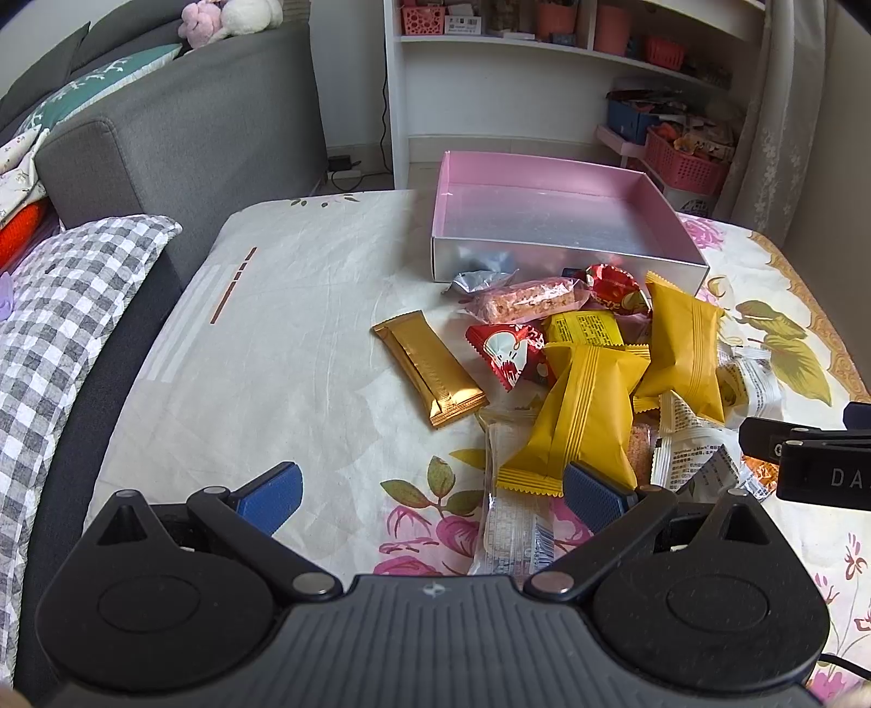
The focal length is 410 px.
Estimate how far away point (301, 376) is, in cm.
28.7
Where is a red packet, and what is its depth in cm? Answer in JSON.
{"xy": [512, 350], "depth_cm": 25.9}
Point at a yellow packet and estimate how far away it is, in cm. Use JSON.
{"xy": [685, 323], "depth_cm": 24.4}
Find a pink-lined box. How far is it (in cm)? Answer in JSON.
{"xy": [539, 217], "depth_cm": 40.5}
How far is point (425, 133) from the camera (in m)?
1.126
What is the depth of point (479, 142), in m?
1.142
